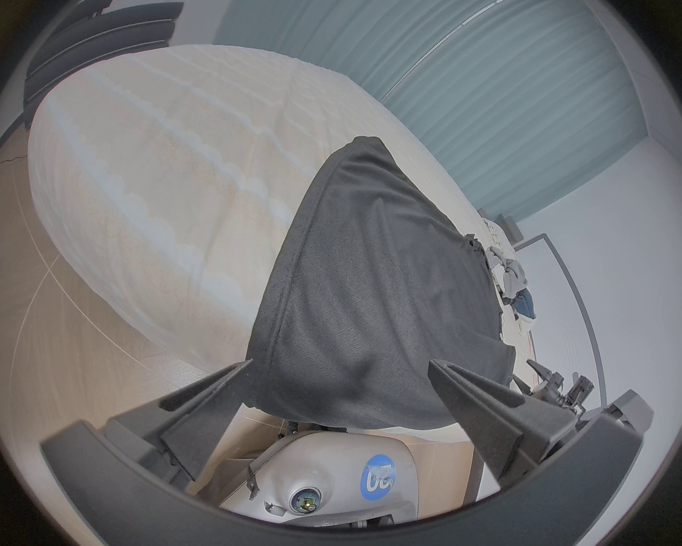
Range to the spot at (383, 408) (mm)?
about 134 mm
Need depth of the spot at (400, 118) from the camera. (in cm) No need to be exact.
about 114 cm
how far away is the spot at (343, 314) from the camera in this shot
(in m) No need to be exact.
about 0.14 m
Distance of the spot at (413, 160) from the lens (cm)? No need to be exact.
about 52 cm
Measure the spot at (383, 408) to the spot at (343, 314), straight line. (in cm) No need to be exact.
about 9 cm
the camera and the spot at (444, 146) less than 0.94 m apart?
no
